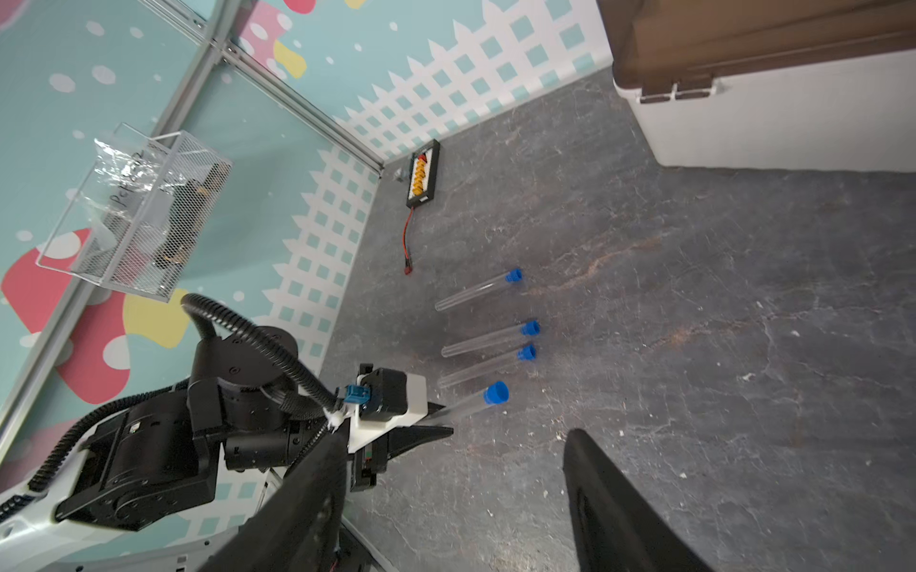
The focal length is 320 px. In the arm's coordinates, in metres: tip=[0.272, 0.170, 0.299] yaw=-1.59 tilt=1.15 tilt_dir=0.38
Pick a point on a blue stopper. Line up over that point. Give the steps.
Blue stopper: pixel (526, 354)
Going straight down, the gripper lands at: (665, 477)
Offset right in the image ≈ -0.115 m
Offset up in the image ≈ 0.124 m
Image right, in the arm's axes = (cos(yaw), sin(yaw)) = (cos(-1.59), sin(-1.59)) = (-0.019, -1.000)
Image up, in the arm's axes = (-sin(yaw), cos(yaw)) = (1.000, -0.019)
Move = offset right * image right + offset up * image up = -0.115 * (-0.019, -1.000) + 0.124 * (1.000, -0.019) = (0.126, 0.113) m
New position = tip + move = (0.272, 0.170) + (0.126, 0.113) = (0.398, 0.283) m
Length of the move = sqrt(0.126^2 + 0.113^2) = 0.169 m
Lined up to begin with (within 0.02 m)? 0.169 >= 0.02, so no
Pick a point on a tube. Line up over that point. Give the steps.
Tube: pixel (507, 279)
Going straight down, the gripper lands at: (665, 477)
Offset right in the image ≈ -0.131 m
Offset up in the image ≈ 0.231 m
Image right, in the arm's axes = (cos(yaw), sin(yaw)) = (cos(-1.59), sin(-1.59)) = (-0.019, -1.000)
Image up, in the arm's axes = (-sin(yaw), cos(yaw)) = (1.000, -0.019)
Move = offset right * image right + offset up * image up = -0.131 * (-0.019, -1.000) + 0.231 * (1.000, -0.019) = (0.233, 0.127) m
New position = tip + move = (0.272, 0.170) + (0.233, 0.127) = (0.505, 0.297) m
Length of the move = sqrt(0.233^2 + 0.127^2) = 0.265 m
Lined up to begin with (within 0.02 m)? 0.265 >= 0.02, so no
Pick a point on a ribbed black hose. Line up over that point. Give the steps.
Ribbed black hose: pixel (78, 432)
Going straight down, the gripper lands at: (665, 477)
Offset right in the image ≈ -0.340 m
Offset up in the image ≈ 0.022 m
Image right, in the arm's axes = (cos(yaw), sin(yaw)) = (cos(-1.59), sin(-1.59)) = (-0.019, -1.000)
Image up, in the arm's axes = (-sin(yaw), cos(yaw)) = (1.000, -0.019)
Move = offset right * image right + offset up * image up = -0.340 * (-0.019, -1.000) + 0.022 * (1.000, -0.019) = (0.028, 0.340) m
New position = tip + move = (0.272, 0.170) + (0.028, 0.340) = (0.300, 0.510) m
Length of the move = sqrt(0.028^2 + 0.340^2) = 0.341 m
Lined up to begin with (within 0.02 m)? 0.341 >= 0.02, so no
